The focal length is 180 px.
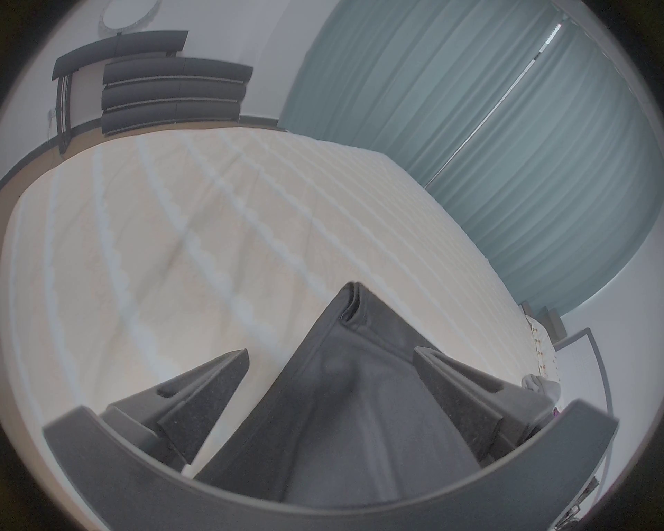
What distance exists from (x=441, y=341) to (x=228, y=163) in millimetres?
432

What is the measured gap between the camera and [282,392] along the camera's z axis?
113 mm

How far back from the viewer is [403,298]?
0.815 feet

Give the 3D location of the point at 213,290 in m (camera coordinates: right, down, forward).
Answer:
(-0.099, 0.021, 0.133)

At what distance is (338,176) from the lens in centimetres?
39.1

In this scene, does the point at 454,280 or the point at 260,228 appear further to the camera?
the point at 454,280

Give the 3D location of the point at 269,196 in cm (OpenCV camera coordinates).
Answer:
(-8.6, -9.6, 23.4)

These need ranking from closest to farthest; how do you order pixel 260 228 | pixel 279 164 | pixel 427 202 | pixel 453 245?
pixel 260 228 < pixel 279 164 < pixel 453 245 < pixel 427 202

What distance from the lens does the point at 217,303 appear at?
130mm

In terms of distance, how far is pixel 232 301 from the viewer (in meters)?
0.137

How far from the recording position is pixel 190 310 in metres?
0.115

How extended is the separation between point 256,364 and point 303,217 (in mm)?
188

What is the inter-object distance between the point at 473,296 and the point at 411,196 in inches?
16.82

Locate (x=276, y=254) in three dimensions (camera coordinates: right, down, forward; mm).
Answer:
(-58, -12, 186)

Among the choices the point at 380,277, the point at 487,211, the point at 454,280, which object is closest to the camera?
the point at 380,277

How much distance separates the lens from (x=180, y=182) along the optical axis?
171 millimetres

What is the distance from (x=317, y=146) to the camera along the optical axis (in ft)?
1.525

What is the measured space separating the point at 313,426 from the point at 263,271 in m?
0.140

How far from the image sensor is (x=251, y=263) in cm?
16.5

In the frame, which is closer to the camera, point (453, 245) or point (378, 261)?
point (378, 261)

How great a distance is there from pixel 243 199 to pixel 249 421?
230 millimetres

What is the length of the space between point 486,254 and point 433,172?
0.750 m

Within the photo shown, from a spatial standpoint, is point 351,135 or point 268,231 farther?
point 351,135
